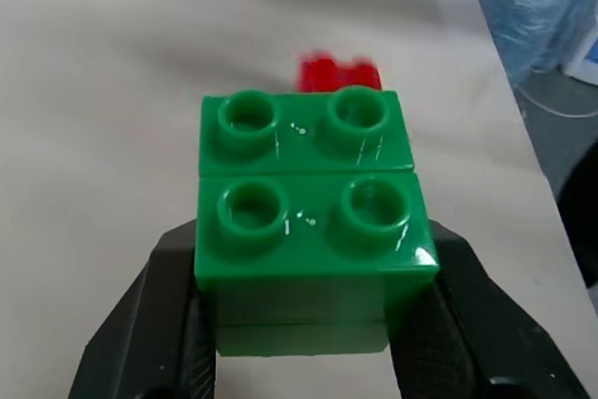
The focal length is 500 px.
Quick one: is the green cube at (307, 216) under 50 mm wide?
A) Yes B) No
A)
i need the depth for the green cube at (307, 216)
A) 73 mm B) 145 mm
A)
